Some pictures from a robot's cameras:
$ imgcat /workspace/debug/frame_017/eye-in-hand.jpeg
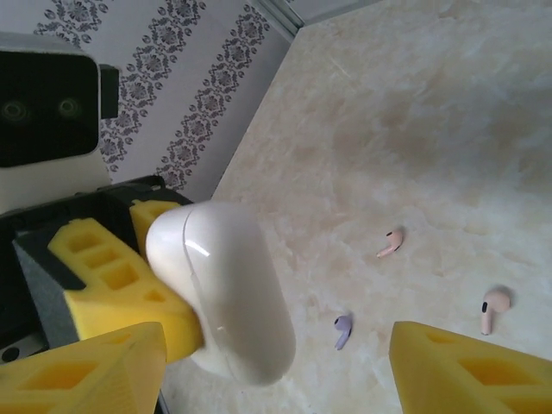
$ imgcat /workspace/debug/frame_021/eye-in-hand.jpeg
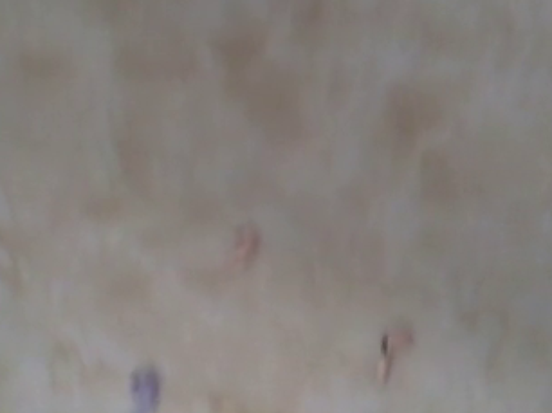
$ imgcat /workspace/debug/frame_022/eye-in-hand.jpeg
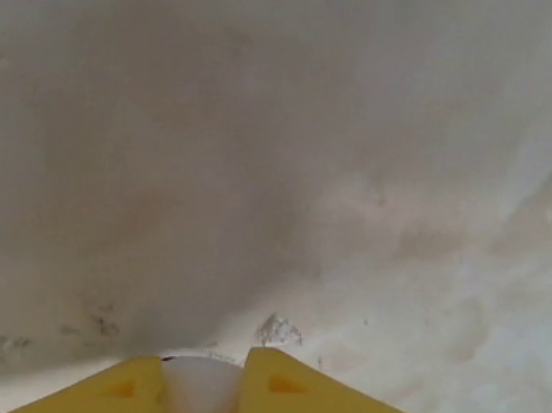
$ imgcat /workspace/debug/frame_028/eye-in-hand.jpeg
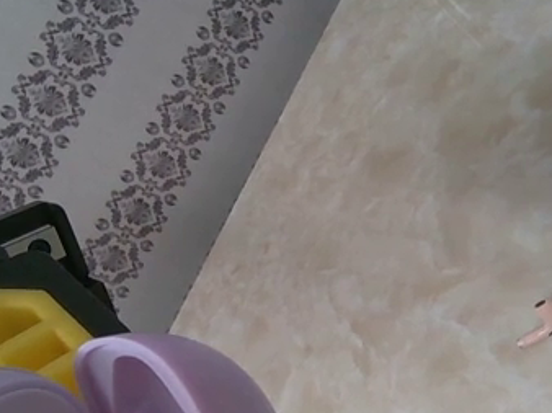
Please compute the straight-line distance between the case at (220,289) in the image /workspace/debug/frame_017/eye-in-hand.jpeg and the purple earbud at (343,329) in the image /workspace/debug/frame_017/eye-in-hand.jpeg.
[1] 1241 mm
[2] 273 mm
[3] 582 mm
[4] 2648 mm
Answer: 2
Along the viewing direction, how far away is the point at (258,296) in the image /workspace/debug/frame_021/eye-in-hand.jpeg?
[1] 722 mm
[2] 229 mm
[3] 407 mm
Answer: 3
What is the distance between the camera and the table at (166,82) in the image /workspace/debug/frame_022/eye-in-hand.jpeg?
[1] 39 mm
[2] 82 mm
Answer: 2
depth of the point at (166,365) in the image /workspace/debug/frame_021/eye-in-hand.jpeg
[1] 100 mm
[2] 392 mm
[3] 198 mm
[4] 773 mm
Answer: 2
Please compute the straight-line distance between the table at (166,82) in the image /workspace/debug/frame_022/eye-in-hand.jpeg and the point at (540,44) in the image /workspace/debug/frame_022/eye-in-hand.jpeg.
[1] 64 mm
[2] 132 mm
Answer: 1
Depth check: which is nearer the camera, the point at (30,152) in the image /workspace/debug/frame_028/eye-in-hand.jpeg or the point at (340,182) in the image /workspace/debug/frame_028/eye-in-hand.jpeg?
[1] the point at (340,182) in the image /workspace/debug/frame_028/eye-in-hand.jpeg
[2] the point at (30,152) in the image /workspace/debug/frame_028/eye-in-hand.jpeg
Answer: 1
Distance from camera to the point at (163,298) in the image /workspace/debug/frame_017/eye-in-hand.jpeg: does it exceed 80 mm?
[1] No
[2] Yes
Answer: 2
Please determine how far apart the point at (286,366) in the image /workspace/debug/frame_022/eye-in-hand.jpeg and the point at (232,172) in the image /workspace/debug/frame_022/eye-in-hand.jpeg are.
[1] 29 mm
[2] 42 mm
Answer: 1
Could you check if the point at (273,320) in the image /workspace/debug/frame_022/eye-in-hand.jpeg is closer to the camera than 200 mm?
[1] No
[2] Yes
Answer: 2
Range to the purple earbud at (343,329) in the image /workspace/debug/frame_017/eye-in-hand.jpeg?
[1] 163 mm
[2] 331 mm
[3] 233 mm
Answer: 2
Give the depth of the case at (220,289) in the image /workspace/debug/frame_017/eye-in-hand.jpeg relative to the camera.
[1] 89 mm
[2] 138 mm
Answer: 1
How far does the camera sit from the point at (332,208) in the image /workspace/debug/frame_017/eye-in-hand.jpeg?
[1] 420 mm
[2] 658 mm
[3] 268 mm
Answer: 1
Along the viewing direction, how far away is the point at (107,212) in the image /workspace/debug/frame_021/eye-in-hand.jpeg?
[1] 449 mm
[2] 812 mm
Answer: 1
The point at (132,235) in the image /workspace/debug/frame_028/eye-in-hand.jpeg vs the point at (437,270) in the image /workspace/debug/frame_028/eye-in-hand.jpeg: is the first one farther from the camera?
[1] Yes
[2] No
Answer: 1
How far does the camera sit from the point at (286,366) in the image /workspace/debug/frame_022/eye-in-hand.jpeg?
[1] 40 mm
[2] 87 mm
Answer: 2
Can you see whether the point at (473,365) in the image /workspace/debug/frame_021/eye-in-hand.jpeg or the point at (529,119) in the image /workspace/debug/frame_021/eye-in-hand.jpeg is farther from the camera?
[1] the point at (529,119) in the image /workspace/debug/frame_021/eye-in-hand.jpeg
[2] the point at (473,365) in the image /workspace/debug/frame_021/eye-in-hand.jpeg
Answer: 1
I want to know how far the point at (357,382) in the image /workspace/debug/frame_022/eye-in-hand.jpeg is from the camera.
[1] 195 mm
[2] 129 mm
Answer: 2
